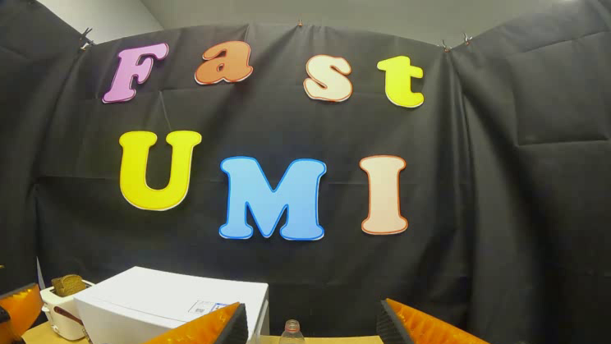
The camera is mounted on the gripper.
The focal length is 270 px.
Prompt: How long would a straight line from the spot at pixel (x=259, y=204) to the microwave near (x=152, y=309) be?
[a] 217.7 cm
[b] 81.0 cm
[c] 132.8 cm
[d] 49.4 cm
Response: [d] 49.4 cm

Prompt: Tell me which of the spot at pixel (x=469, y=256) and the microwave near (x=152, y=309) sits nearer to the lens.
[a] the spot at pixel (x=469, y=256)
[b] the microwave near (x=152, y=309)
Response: [b] the microwave near (x=152, y=309)

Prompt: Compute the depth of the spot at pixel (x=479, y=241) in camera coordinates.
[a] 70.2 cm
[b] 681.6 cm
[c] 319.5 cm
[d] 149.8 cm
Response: [a] 70.2 cm

